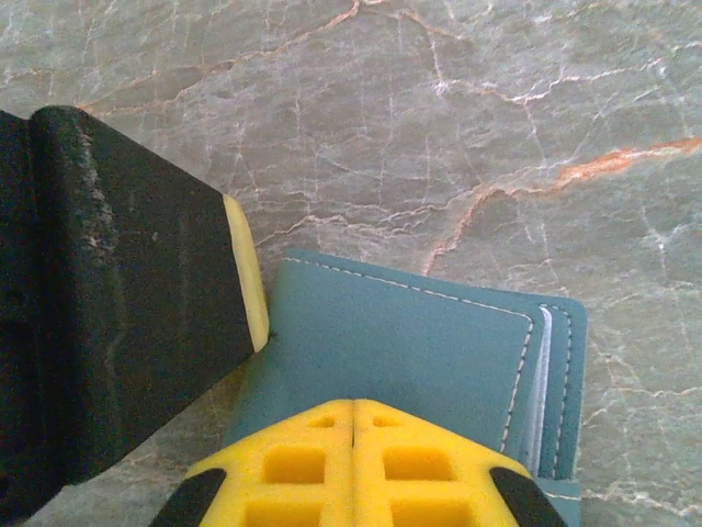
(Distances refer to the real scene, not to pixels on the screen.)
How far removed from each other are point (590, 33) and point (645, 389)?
0.354ft

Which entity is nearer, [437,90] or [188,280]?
[188,280]

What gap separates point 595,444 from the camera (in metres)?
0.100

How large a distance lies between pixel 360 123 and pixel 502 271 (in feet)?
0.224

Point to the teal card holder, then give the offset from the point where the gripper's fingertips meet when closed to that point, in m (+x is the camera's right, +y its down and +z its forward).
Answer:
(406, 340), offset (0.011, -0.017, 0.005)

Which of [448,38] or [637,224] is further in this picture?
[448,38]

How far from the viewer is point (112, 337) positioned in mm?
64

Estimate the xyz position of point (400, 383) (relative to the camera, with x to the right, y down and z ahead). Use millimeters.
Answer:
(10, 28, 96)

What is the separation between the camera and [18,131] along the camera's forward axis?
0.069m

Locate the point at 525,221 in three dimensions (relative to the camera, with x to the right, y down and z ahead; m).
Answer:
(0.048, -0.011, 0.120)

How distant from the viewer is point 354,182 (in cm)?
13.8

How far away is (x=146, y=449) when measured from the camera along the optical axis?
0.127 metres

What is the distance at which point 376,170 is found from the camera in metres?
0.137

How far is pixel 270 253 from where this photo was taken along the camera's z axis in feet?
0.450

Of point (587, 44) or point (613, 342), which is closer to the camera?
point (613, 342)

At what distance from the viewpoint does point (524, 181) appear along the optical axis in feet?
0.408
